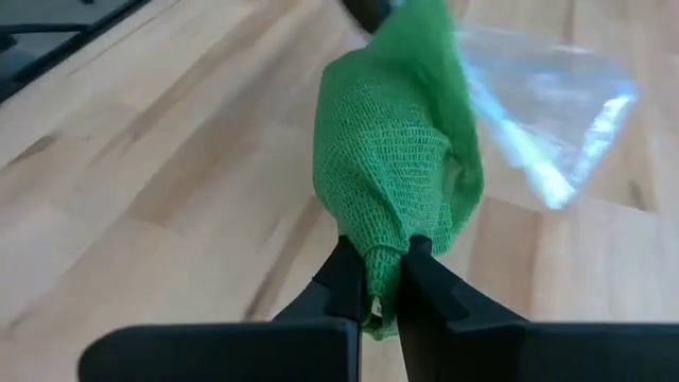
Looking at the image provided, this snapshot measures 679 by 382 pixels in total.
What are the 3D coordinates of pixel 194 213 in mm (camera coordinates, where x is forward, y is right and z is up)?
(180, -79, -11)

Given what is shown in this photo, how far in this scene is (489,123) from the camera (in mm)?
216

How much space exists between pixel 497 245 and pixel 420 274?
0.349ft

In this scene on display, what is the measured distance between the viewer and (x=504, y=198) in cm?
18.3

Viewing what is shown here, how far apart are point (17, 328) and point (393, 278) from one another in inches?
6.67

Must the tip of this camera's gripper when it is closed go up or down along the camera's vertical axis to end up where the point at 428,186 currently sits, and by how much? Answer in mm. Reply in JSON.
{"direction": "up", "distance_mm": 20}

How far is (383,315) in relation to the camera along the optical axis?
0.286 feet

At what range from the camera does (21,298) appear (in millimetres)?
155

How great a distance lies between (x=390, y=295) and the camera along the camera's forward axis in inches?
3.34

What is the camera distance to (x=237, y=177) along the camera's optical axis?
0.636 feet

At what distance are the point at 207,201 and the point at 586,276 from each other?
19.1 centimetres

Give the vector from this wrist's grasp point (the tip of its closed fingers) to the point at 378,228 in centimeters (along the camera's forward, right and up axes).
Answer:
(-2.1, -0.2, 0.9)

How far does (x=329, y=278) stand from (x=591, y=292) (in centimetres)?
14.1

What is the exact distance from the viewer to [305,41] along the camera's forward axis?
0.893 ft

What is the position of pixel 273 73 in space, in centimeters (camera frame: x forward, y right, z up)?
(24.9, -5.2, 8.6)

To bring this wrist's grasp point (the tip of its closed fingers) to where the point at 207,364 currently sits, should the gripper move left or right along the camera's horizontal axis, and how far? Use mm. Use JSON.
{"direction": "left", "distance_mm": 25}

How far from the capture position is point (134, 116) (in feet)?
0.73

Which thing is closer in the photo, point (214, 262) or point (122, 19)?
point (214, 262)

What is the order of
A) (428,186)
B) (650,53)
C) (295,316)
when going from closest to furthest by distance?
(295,316), (428,186), (650,53)

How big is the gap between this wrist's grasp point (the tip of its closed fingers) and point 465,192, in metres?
0.04

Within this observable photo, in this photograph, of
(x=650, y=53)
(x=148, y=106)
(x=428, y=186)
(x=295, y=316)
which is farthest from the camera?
(x=650, y=53)

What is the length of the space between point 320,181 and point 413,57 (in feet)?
0.15

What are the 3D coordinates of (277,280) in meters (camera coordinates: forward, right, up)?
(0.159, -0.031, -0.041)

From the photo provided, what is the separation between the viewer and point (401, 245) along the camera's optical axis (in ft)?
0.29

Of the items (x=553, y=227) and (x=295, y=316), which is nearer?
(x=295, y=316)

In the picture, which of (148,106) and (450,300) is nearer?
(450,300)
